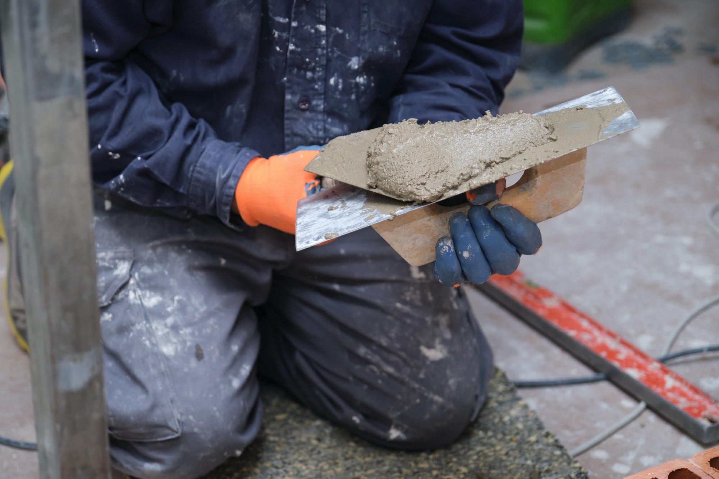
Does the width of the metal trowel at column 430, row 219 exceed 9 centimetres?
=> yes
